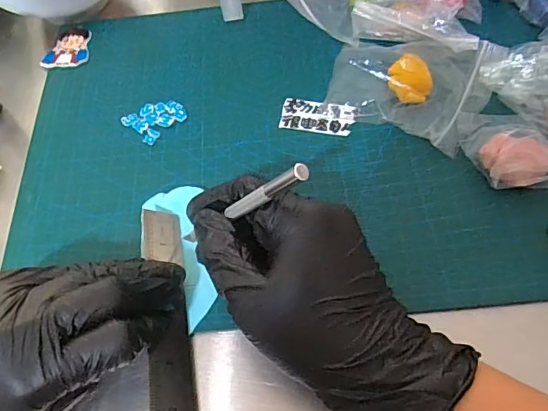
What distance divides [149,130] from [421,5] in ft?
0.781

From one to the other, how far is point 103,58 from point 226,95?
0.123 metres

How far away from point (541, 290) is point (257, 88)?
9.60 inches

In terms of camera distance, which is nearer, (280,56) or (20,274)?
(20,274)

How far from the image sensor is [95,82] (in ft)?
1.290

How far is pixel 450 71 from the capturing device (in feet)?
1.085

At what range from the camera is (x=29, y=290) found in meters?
0.235

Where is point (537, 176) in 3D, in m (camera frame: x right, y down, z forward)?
(0.163, -0.018, 0.291)

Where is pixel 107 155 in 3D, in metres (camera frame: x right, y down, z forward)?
(-0.126, -0.038, 0.355)

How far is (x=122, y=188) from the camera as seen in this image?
34.0 centimetres

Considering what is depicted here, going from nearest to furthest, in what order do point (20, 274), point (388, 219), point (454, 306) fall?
point (20, 274) < point (454, 306) < point (388, 219)

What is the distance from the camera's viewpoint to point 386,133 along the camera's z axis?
0.342 m

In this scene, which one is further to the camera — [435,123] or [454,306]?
[435,123]

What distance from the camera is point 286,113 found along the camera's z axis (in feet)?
1.182

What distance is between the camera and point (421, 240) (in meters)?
0.300

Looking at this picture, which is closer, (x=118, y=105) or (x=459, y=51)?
(x=459, y=51)

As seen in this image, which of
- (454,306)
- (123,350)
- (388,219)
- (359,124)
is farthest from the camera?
(359,124)

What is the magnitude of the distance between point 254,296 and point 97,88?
260mm

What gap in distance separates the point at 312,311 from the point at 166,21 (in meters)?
0.332

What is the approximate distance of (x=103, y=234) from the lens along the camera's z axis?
32.3cm

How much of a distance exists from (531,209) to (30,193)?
13.50 inches

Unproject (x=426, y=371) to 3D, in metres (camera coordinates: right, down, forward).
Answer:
(0.065, 0.070, 0.200)

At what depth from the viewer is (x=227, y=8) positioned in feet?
1.321
